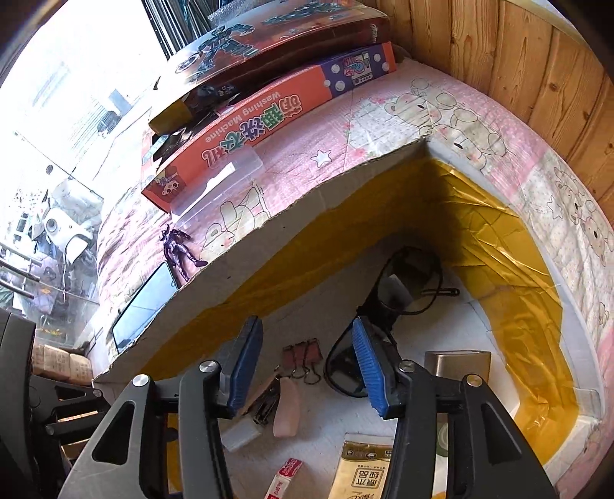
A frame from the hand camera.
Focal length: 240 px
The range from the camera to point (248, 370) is 85 mm.
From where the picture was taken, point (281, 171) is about 281 mm away.
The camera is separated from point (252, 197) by 279 mm.
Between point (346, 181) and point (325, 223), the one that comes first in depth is point (346, 181).
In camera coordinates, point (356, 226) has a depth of 152 mm.
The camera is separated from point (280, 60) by 262 mm.
